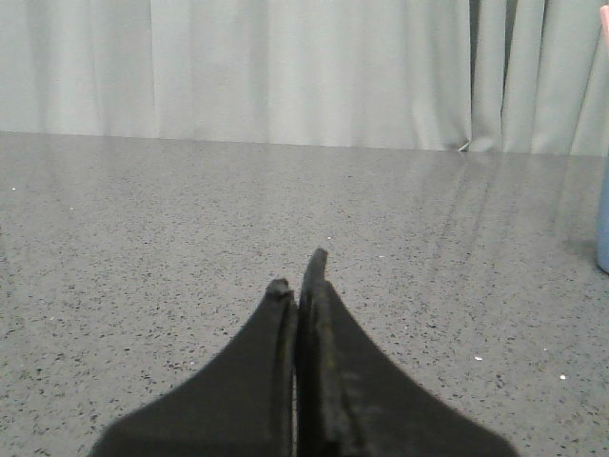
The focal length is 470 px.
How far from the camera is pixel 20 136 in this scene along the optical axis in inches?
29.35

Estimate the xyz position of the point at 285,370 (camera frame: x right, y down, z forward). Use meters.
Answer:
(-0.004, 0.030, 0.086)

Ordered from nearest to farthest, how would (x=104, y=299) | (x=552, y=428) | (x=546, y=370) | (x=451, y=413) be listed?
(x=451, y=413) → (x=552, y=428) → (x=546, y=370) → (x=104, y=299)

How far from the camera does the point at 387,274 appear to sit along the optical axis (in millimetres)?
359

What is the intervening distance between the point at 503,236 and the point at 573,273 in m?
0.077

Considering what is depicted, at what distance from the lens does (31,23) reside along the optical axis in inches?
28.01

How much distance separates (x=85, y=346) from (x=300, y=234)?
0.208 metres

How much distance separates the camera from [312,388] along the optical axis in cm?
8.4

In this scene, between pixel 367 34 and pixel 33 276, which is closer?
pixel 33 276

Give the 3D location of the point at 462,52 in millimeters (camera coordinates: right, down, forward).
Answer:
(245, -240, 731)

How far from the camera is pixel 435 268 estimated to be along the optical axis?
373 mm

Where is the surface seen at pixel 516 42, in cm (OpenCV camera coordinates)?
(33.5, -26.2, 74.8)

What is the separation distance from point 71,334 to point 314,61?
0.580 m

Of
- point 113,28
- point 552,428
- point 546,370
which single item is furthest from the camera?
point 113,28

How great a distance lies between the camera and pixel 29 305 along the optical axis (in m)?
0.300

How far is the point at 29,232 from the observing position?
0.405 m

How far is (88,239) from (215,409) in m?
0.377

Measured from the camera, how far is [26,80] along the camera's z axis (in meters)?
0.743

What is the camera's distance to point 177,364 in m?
0.251

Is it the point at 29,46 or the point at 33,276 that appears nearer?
the point at 33,276

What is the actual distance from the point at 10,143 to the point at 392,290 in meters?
0.641

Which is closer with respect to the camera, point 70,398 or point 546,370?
point 70,398

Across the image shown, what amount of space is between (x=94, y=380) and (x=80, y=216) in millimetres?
247
